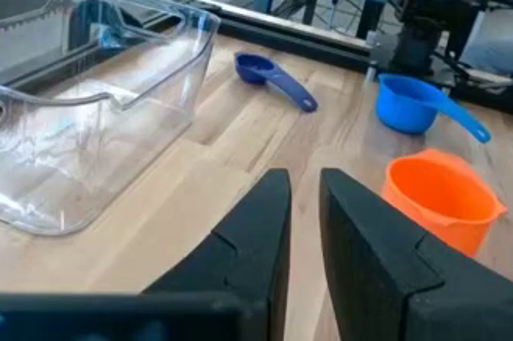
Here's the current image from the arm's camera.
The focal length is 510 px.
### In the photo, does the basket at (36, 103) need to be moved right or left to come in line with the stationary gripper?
right

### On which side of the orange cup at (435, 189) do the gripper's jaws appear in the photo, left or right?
left

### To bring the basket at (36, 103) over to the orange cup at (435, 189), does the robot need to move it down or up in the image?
down

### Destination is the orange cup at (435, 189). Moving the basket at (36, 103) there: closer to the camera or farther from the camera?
farther

